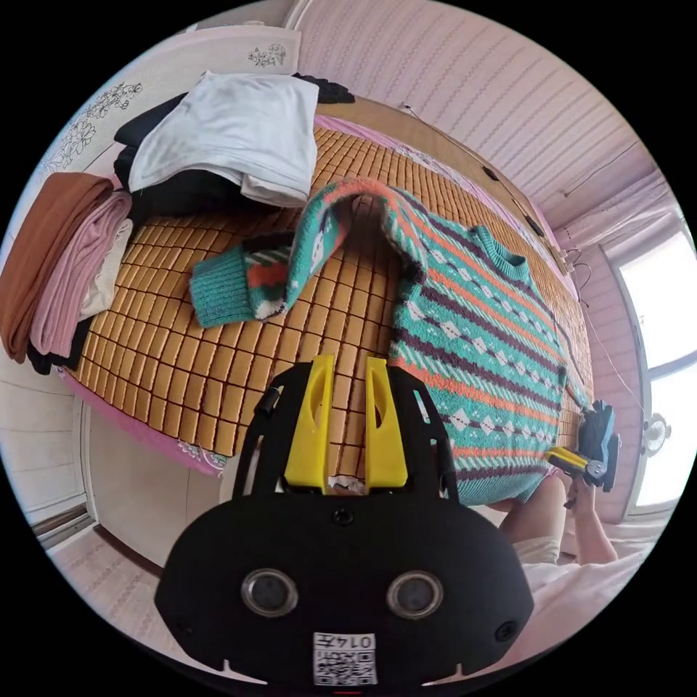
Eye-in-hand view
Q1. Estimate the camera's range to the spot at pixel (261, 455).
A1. about 0.066 m

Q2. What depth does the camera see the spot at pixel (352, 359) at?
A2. about 0.240 m

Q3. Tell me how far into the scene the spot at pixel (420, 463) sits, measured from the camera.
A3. about 0.065 m

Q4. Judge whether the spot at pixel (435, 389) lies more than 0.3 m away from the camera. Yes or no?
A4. no

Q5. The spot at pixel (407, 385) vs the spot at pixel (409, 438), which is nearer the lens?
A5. the spot at pixel (409, 438)

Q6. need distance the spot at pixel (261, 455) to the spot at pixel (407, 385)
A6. about 0.072 m

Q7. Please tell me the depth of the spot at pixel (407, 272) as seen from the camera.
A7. about 0.266 m

